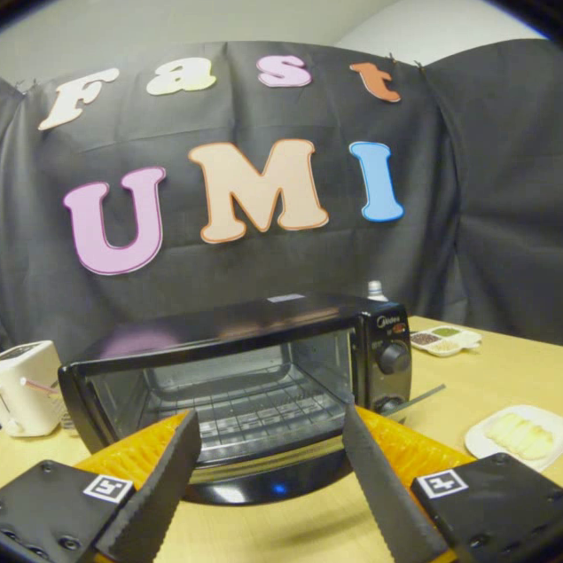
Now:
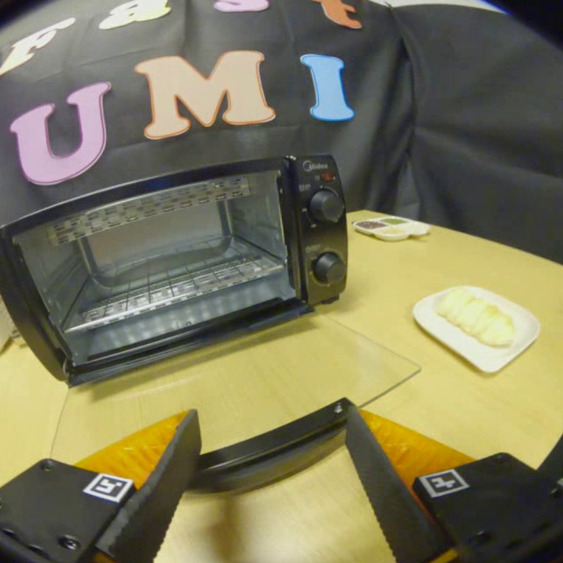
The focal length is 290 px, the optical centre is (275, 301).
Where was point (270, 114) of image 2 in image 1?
[324, 218]
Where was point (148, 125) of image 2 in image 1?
[205, 226]
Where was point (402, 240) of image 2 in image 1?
[454, 355]
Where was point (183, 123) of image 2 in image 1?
[240, 227]
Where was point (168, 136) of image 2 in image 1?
[224, 241]
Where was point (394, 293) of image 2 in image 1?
[448, 421]
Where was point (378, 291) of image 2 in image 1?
[433, 419]
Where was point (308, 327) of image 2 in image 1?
hidden
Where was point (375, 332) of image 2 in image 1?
hidden
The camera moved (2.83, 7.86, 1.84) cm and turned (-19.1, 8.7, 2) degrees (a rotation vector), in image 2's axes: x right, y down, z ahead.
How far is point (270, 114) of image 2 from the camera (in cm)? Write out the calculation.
In image 1: (324, 218)
Lens distortion: too large to triangulate
Depth by eye ≈ 65.3 cm
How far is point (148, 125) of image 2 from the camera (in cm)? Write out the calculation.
In image 1: (205, 226)
Lens distortion: too large to triangulate
Depth by eye ≈ 55.6 cm
